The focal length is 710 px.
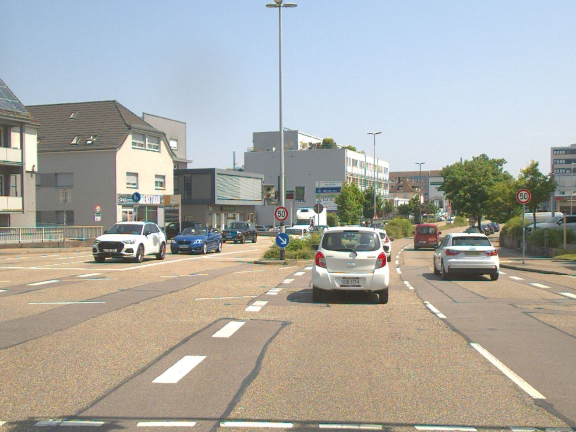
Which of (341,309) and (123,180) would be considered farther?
(123,180)

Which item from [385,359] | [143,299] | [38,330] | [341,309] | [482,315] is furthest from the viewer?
[143,299]

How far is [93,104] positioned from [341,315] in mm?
60715

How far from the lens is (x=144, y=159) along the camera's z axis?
66313 millimetres

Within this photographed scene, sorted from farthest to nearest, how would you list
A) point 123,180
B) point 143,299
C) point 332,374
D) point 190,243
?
point 123,180
point 190,243
point 143,299
point 332,374

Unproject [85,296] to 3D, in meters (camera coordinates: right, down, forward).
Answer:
(-4.29, 1.63, 15.16)

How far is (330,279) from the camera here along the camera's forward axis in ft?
45.9

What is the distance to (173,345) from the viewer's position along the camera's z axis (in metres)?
9.22

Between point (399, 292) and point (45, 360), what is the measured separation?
1026 centimetres

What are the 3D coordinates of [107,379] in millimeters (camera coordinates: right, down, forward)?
(-1809, 1556, 7152)

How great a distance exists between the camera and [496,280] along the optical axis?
2103cm

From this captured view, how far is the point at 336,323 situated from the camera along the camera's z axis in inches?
456

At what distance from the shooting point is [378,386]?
6911 millimetres

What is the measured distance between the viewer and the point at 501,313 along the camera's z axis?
1289cm

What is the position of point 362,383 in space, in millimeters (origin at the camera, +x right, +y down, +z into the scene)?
(749, 1602, 7066)

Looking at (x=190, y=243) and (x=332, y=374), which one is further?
(x=190, y=243)

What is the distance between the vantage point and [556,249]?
3461cm

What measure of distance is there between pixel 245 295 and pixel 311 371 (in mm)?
8407

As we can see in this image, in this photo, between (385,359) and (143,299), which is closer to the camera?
(385,359)

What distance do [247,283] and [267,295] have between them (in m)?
3.17

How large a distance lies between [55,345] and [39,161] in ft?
194

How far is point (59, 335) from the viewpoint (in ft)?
32.9

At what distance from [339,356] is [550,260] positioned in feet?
78.1
